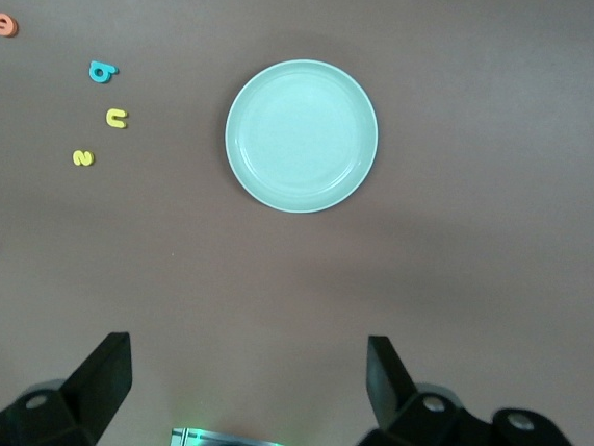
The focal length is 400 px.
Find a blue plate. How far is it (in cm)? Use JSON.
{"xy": [301, 125], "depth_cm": 54.1}
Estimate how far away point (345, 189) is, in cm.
55.0
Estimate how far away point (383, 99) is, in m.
0.537
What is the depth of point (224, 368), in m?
0.636
